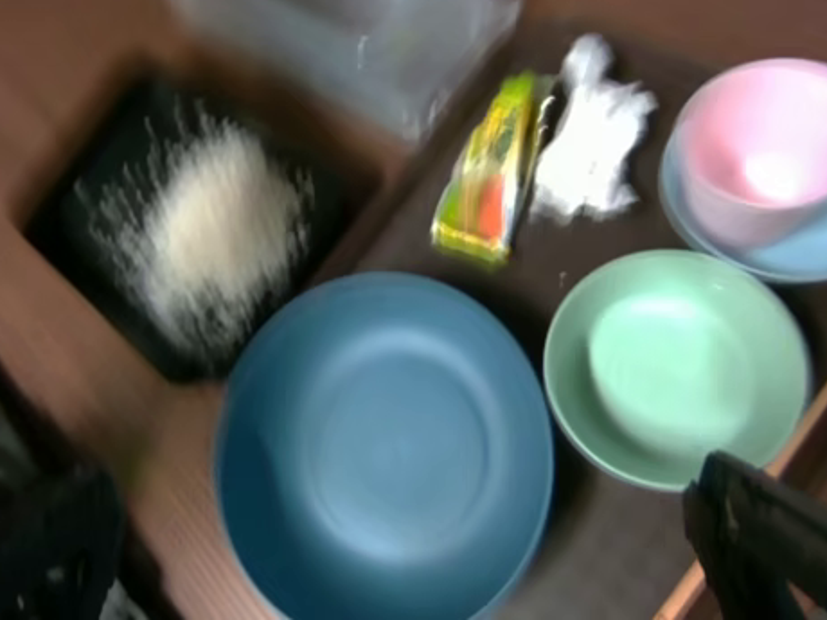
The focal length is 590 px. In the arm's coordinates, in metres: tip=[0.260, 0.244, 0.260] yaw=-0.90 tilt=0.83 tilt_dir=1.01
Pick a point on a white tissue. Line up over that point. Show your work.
White tissue: pixel (583, 187)
Where the gripper would land: (545, 504)
Offset right in the image ≈ 0.034 m
Offset up in the image ≈ 0.183 m
Image right, in the arm's axes = (cos(yaw), sin(yaw)) = (cos(-0.90), sin(-0.90)) = (0.622, -0.783)
Image up, in the arm's axes = (-sin(yaw), cos(yaw)) = (0.783, 0.622)
Move = offset right * image right + offset up * image up = 0.034 * (0.622, -0.783) + 0.183 * (0.783, 0.622) = (0.164, 0.087) m
Goal = tip + move = (0.260, 0.244) + (0.164, 0.087) = (0.424, 0.331) m
Length of the move = sqrt(0.164^2 + 0.087^2) = 0.186 m
Lined up already (within 0.02 m)? 0.186 >= 0.02, so no
